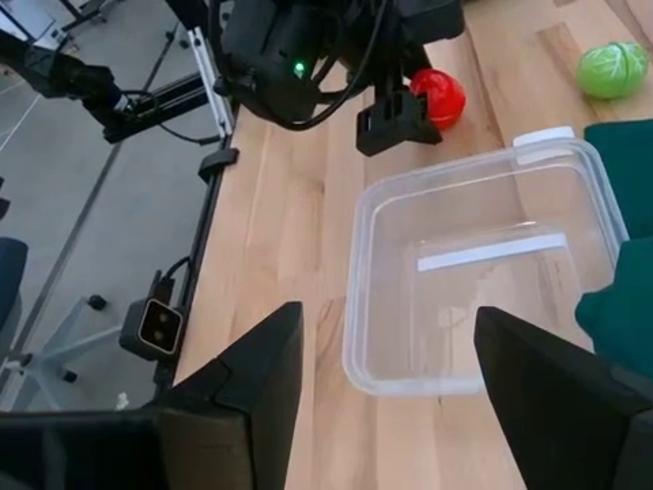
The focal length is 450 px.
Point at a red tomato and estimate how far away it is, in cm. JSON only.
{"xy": [438, 79], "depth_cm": 43.0}
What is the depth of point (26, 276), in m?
2.239
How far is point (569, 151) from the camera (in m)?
0.294
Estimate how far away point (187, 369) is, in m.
0.416
